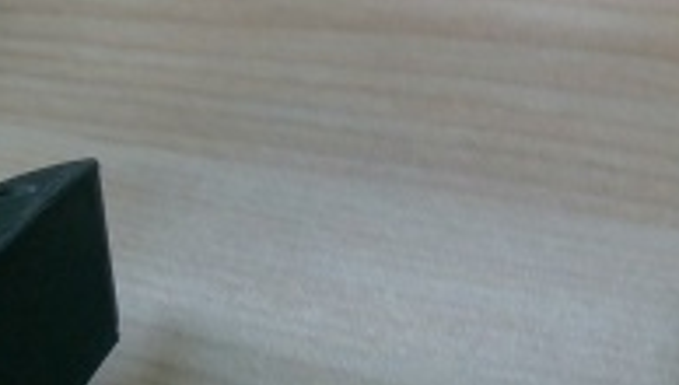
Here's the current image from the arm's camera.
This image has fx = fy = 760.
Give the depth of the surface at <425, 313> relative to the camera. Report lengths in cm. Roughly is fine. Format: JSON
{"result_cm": 11}
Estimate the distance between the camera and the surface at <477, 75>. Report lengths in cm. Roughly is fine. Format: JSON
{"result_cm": 13}
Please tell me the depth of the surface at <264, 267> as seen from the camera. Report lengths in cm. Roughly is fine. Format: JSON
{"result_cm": 11}
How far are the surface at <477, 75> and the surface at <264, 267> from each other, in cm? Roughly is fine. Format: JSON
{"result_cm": 5}
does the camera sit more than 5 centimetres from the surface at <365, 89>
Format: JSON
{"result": true}
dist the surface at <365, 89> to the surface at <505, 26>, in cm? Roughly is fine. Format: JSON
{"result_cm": 3}
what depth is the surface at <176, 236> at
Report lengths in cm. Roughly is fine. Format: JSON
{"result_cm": 12}
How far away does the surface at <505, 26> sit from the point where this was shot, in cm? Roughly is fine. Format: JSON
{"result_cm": 13}
